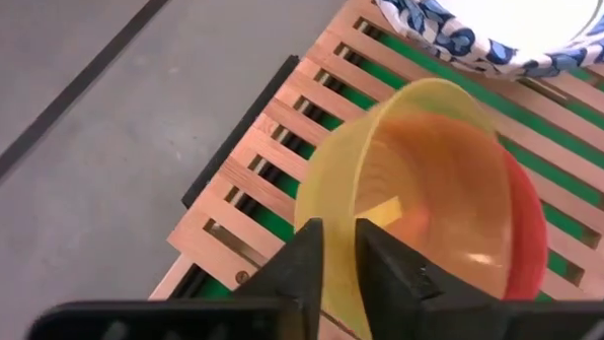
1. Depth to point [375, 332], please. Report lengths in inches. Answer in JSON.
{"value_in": 3}
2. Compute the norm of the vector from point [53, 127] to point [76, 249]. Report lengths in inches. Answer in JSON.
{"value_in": 20}
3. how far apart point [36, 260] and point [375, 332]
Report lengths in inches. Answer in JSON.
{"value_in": 59}
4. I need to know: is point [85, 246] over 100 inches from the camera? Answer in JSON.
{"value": false}
